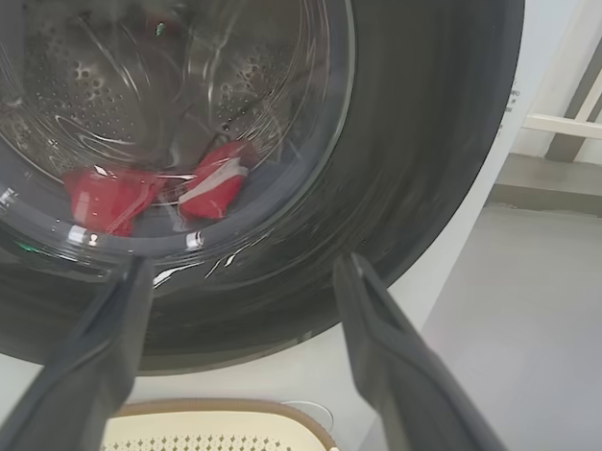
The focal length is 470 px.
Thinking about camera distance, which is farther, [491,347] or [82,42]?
[491,347]

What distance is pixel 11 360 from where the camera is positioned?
0.405 metres

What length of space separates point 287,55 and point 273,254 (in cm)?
15.5

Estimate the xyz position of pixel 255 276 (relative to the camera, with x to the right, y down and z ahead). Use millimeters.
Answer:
(-37, 42, 380)

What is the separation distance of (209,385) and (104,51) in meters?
0.335

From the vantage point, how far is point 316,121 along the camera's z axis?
346mm

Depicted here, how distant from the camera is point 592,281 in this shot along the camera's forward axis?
115.3 centimetres

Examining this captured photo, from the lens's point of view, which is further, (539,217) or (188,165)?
(539,217)

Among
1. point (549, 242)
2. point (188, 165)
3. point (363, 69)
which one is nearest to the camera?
point (363, 69)

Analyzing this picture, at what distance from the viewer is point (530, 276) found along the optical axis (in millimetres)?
1116

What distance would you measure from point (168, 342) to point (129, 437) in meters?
0.157

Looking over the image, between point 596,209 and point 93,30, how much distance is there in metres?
1.528

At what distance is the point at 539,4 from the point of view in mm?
321

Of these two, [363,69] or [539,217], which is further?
[539,217]

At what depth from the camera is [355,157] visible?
1.095 feet

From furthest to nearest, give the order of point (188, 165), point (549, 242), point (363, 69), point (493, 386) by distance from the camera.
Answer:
point (549, 242), point (493, 386), point (188, 165), point (363, 69)

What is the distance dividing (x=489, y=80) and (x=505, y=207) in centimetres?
117.8

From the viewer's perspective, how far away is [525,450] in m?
0.710

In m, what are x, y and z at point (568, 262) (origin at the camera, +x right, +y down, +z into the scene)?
(0.640, 0.088, 1.203)

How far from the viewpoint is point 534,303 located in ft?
3.389

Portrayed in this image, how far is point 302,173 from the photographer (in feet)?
1.218

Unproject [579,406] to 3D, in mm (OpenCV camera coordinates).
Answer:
(449, 293, 820)

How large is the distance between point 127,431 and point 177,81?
1.138 ft
